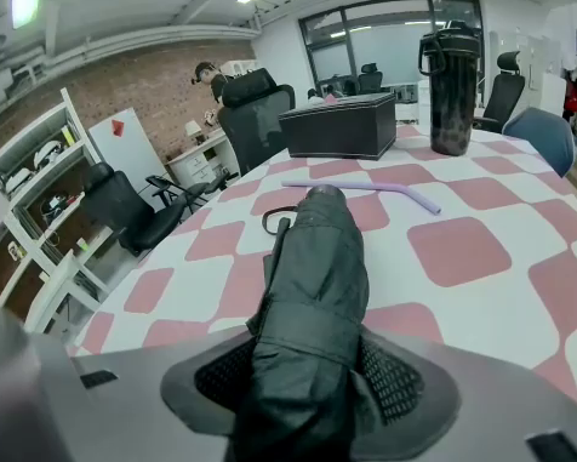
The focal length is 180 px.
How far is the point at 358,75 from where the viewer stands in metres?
3.014

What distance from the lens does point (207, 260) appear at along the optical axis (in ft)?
0.774

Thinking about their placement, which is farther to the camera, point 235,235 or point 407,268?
point 235,235

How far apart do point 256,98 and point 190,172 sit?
162.6 centimetres

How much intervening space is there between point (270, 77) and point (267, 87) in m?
0.077

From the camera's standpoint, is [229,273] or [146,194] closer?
[229,273]

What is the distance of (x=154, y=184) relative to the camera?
1.713m

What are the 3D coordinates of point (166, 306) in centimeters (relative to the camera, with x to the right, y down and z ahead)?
(-15.2, 9.0, 19.9)

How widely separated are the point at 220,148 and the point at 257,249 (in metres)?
2.999

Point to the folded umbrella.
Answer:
(315, 275)

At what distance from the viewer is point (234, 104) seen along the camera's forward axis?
41.92 inches

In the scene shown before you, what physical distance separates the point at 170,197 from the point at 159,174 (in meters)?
0.528

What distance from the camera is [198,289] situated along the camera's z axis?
200 mm

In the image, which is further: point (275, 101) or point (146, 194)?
point (146, 194)

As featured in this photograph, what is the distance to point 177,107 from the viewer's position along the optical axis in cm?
243.5

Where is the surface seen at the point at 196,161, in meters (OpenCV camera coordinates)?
(-1.251, -0.931, 2.327)

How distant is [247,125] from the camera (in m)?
1.129

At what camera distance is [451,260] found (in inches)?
4.23
